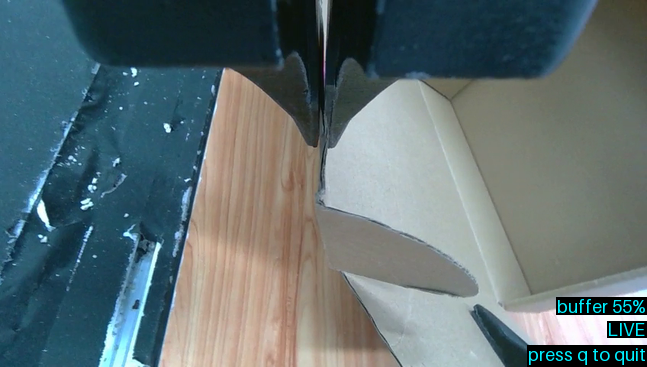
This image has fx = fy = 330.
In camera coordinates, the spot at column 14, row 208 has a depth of one hundred thirty-one millimetres.
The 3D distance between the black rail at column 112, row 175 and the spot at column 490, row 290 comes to two hundred seventy-one millimetres.
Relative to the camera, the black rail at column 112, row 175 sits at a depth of one hundred fifty-nine millimetres.
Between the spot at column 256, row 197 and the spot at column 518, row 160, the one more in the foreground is the spot at column 256, row 197.
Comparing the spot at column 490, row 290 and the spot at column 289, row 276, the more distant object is the spot at column 490, row 290.
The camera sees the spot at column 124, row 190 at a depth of one hundred sixty millimetres.
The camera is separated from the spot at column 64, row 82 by one hundred sixty millimetres.
